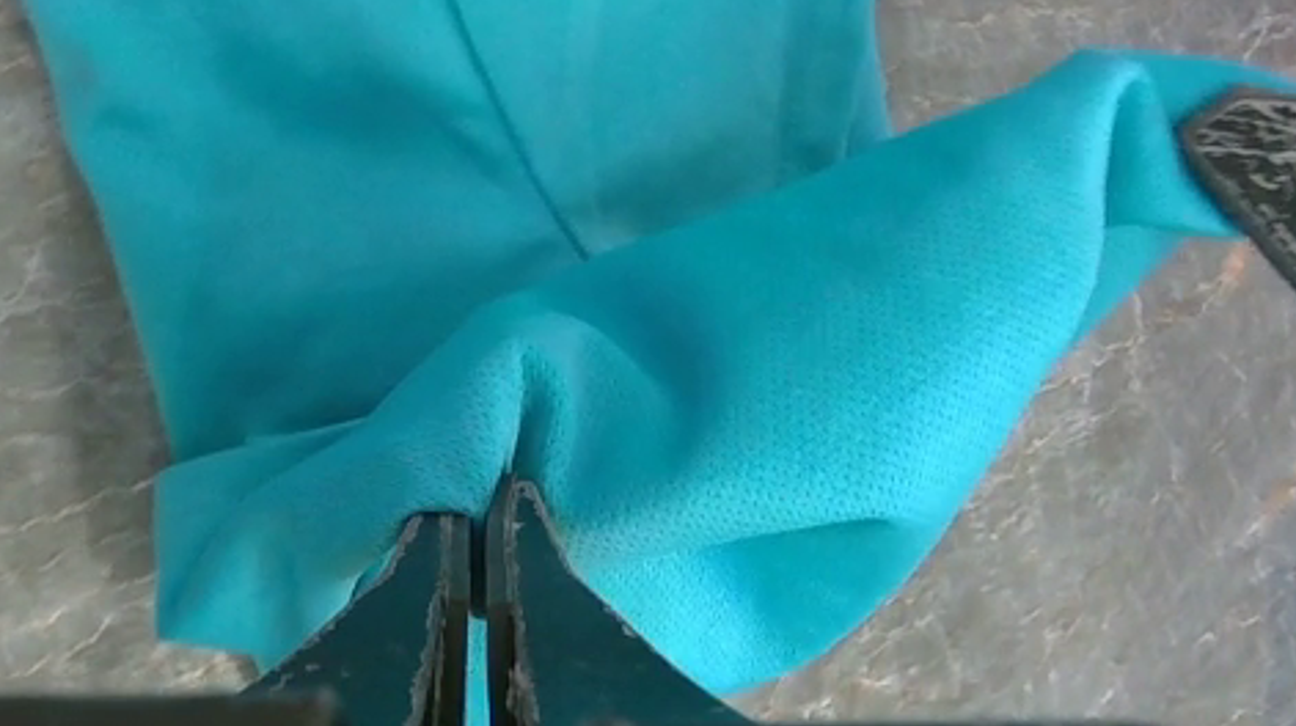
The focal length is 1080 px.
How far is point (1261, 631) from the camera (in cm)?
42.6
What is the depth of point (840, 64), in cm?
28.4
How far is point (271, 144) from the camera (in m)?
0.224
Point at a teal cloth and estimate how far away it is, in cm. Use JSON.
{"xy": [452, 23], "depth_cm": 24.0}
